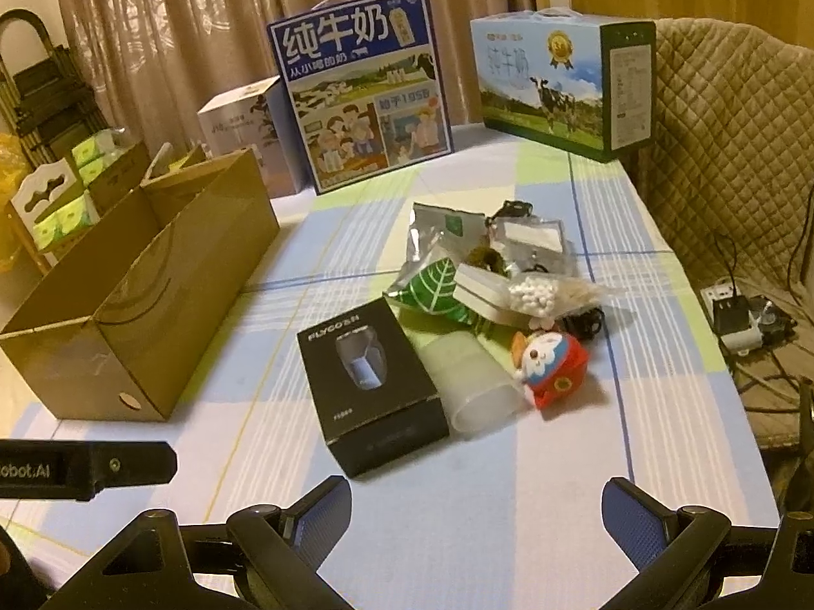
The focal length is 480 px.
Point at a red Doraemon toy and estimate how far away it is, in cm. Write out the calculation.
Pixel: (550, 361)
Edges: (536, 334), (568, 394)
Span in the image = √((568 − 536)² + (394 − 334)²) = 68 px
True span ≈ 4.6 cm
Distance = focal length × true span / span in the image = 480 × 4.6 / 68 = 32.5 cm
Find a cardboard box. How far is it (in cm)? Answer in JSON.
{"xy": [109, 337], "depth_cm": 30.6}
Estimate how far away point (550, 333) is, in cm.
32.9
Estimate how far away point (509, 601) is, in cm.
24.4
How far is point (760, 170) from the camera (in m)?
0.724
